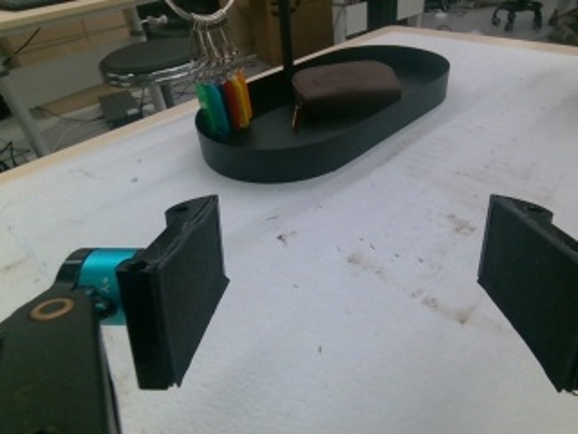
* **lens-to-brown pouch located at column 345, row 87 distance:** 384 millimetres
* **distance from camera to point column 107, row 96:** 2202 millimetres
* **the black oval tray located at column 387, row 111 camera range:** 335 millimetres
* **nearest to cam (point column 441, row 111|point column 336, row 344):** point column 336, row 344
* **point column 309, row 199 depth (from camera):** 288 millimetres
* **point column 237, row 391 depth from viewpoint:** 177 millimetres
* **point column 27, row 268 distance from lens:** 263 millimetres
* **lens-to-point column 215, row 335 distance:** 203 millimetres
